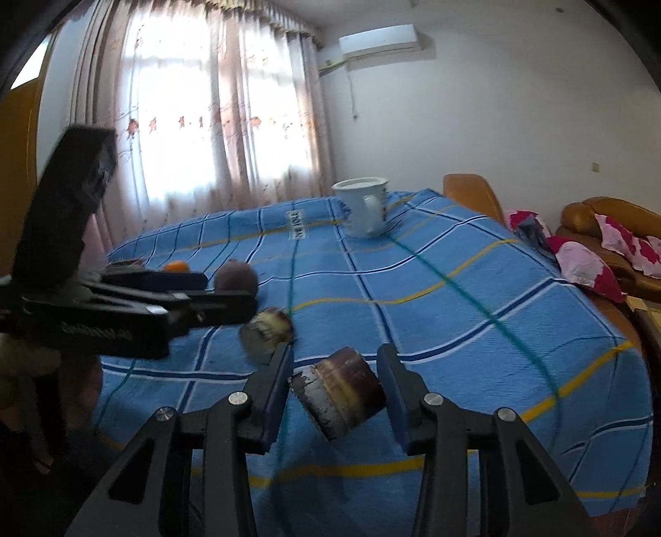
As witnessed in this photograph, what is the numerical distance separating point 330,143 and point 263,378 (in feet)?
8.929

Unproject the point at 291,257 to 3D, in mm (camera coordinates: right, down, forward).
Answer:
(-62, -39, 371)

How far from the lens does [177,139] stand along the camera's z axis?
110.2 cm

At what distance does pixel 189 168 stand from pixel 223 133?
1.045 feet

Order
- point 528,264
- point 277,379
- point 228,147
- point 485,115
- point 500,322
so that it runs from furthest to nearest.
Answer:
point 485,115
point 228,147
point 528,264
point 500,322
point 277,379

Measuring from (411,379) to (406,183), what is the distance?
255.6 centimetres

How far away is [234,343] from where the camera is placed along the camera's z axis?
19.7 centimetres

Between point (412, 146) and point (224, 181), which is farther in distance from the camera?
point (412, 146)

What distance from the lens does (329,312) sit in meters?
0.216

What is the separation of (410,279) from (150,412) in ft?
0.877

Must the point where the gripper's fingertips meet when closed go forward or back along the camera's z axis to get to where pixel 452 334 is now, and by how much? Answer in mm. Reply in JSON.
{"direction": "forward", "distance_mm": 41}

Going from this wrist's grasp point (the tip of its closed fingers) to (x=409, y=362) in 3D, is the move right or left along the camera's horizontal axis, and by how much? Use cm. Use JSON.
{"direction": "right", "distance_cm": 5.1}

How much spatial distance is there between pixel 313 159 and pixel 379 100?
0.945 m

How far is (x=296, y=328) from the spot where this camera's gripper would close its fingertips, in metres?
0.080

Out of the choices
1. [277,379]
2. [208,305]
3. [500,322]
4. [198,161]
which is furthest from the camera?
[198,161]

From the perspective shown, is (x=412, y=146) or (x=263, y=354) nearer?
(x=263, y=354)

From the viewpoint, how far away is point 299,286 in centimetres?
27.9

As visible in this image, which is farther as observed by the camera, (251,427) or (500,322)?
(500,322)

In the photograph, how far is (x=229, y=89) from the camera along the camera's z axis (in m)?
1.251

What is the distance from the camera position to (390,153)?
2.251m

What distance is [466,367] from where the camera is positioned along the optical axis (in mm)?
139

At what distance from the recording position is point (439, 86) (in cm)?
168.5

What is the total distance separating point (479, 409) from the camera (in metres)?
0.107

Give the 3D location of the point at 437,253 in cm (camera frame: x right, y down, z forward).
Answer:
(11.9, -3.5, 26.9)

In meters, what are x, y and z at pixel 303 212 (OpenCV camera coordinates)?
(-0.064, -0.154, 0.523)

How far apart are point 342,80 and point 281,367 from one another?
294.9cm

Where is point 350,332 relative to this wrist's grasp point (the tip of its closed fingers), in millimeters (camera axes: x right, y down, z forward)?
(13, 0, 64)
